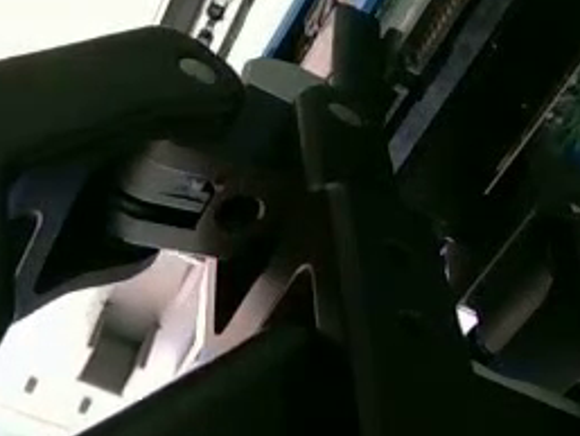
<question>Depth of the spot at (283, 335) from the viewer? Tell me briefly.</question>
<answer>The depth is 86 millimetres.</answer>
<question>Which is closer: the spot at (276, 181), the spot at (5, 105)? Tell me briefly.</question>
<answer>It's the spot at (5, 105).</answer>
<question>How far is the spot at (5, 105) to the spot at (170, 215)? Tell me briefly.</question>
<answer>That's roughly 27 millimetres.</answer>
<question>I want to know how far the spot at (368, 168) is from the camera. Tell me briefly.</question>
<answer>It's about 105 millimetres away.</answer>
